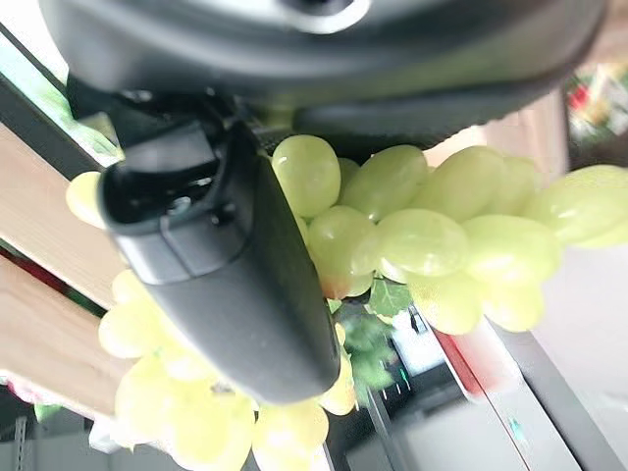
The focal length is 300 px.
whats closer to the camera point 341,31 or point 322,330 point 341,31
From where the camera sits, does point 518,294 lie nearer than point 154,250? no
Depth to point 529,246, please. approximately 10.0 centimeters
